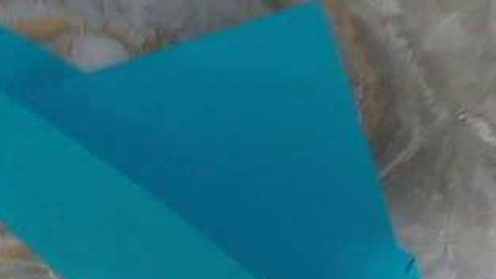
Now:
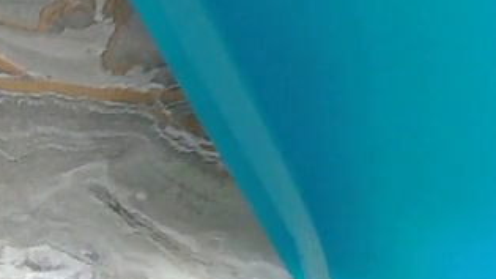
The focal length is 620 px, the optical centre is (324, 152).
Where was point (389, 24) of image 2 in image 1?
[245, 149]
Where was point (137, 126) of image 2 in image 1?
[34, 277]
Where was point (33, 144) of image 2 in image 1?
out of view
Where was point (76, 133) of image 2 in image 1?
out of view
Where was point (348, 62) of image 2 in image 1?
[213, 190]
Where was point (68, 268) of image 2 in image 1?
out of view
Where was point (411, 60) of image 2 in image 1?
[274, 178]
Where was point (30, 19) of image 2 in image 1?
out of view
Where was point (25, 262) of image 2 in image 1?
out of view
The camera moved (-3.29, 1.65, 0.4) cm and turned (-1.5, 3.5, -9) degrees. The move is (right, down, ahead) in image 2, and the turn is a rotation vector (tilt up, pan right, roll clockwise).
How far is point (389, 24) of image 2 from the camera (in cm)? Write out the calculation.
Match in image 1: (245, 149)
Lens distortion: small
Without the rotation = (245, 149) rotated by (1.5, -3.5, 9) degrees = (209, 117)
Parallax in x = 209 - 389 = -180 px
Pixels from centre = 209 - 324 = -115 px
Depth = (focal length · move right - pixels from centre · move ahead) / parallax = (620 · (-3.29) - (-115) · 0.4) / (-180) = (-2039.8 - (-46)) / (-180) = -1993.8 / (-180) = 11.1 cm
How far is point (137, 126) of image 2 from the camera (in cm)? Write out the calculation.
Match in image 1: (34, 277)
Lens distortion: small
Without the rotation = (34, 277) rotated by (1.5, -3.5, 9) degrees = (-28, 213)
Parallax in x = -28 - 137 = -165 px
Pixels from centre = -28 - 324 = -352 px
Depth = (focal length · move right - pixels from centre · move ahead) / parallax = (620 · (-3.29) - (-352) · 0.4) / (-165) = (-2039.8 - (-140.8)) / (-165) = -1899 / (-165) = 11.5 cm
